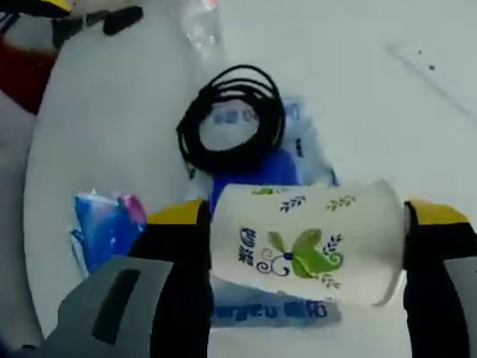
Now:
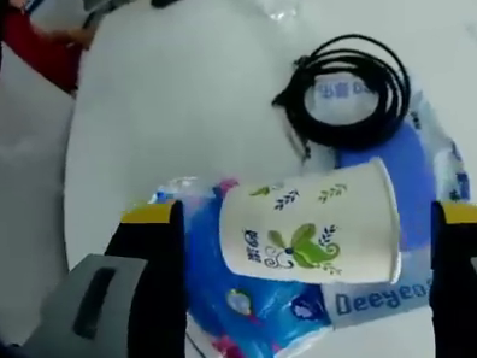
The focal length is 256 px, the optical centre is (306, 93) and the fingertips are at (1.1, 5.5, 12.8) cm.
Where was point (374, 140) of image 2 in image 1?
[252, 166]
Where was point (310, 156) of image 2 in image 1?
[193, 178]
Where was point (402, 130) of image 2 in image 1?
[279, 158]
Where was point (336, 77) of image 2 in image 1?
[231, 105]
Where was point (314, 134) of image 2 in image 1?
[197, 159]
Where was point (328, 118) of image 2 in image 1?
[213, 144]
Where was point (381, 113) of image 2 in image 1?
[258, 141]
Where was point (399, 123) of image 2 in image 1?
[275, 151]
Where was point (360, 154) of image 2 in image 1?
[238, 179]
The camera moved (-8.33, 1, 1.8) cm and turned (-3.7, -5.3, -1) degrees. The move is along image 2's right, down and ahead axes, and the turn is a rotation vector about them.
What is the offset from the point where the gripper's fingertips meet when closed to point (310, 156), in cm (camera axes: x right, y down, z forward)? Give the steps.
In image 1: (193, 178)
Lens distortion: too large to triangulate
Depth by eye ≈ 19.4 cm
Right of the camera = (x − centre x) × depth ÷ focal length = (310 − 306) × 19.4 ÷ 256 = 0.3 cm
Down from the camera = (y − centre y) × depth ÷ focal length = (156 − 93) × 19.4 ÷ 256 = 4.8 cm
From the fingertips = (right, down, depth) − fingertips = (0.3, 4.8, 19.4) − (1.1, 5.5, 12.8) = (-0.8, -0.7, 6.6) cm
Between the fingers? no
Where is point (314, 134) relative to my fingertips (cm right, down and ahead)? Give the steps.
In image 1: (197, 159)
Lens distortion: too large to triangulate
Depth by eye ≈ 19.8 cm
Right of the camera = (x − centre x) × depth ÷ focal length = (314 − 306) × 19.8 ÷ 256 = 0.6 cm
Down from the camera = (y − centre y) × depth ÷ focal length = (134 − 93) × 19.8 ÷ 256 = 3.2 cm
From the fingertips = (right, down, depth) − fingertips = (0.6, 3.2, 19.8) − (1.1, 5.5, 12.8) = (-0.5, -2.3, 7.0) cm
Between the fingers? no
